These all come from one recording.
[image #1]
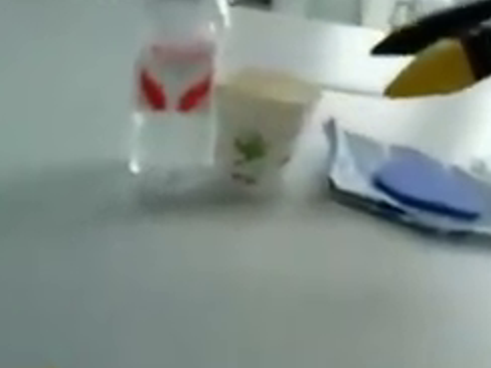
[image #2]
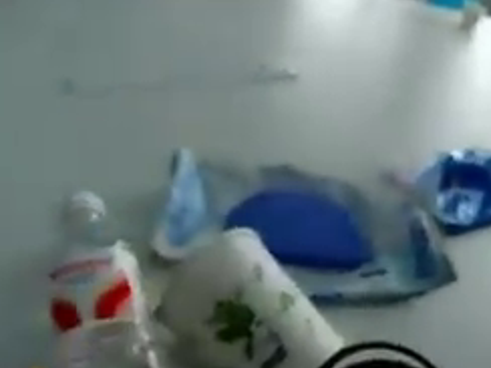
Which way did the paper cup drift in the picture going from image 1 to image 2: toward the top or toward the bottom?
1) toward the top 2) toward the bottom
2)
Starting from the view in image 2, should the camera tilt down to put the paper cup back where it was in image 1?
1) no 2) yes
2)
